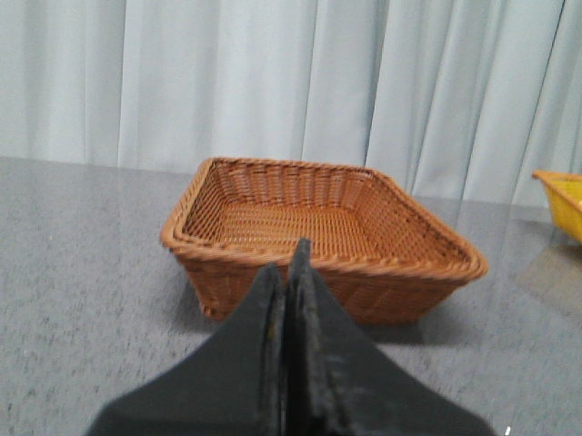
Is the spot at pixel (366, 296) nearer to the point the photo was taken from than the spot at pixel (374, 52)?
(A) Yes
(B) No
(A)

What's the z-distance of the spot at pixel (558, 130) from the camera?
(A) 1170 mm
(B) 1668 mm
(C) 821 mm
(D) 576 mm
(C)

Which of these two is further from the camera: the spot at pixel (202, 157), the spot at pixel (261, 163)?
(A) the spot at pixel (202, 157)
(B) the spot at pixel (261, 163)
(A)

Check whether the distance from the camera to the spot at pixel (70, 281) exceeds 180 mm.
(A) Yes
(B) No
(A)

